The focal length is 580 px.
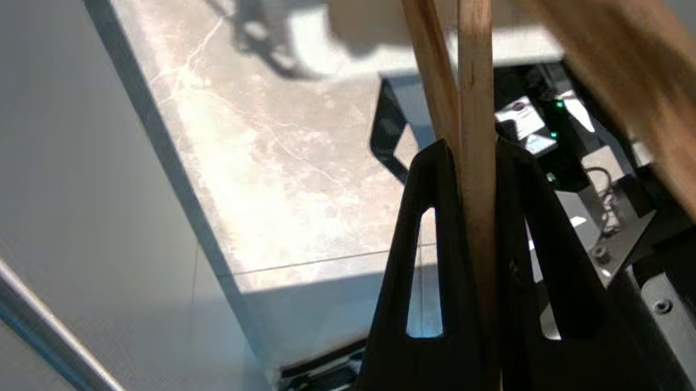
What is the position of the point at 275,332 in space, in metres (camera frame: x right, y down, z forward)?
(-0.163, 0.320, 1.379)

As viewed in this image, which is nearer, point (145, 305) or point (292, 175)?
point (145, 305)

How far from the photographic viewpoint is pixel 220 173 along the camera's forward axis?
3.260ft

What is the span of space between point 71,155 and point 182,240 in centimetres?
31.8

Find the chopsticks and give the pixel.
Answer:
(475, 40)

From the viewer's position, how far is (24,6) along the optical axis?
553 mm

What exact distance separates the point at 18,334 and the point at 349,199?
67.9 centimetres

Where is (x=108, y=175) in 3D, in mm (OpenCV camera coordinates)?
(-260, -21, 671)

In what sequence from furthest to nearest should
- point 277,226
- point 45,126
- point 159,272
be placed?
point 277,226 → point 159,272 → point 45,126

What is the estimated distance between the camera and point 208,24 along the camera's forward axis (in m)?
0.801

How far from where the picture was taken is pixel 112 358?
0.592 meters

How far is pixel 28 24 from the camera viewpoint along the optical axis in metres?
0.557

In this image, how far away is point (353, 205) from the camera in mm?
1095

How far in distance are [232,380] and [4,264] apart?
620 millimetres

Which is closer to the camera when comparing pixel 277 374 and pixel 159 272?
pixel 159 272

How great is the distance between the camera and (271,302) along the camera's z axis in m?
1.286

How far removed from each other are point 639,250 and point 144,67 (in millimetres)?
703

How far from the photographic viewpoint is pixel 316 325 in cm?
138.0
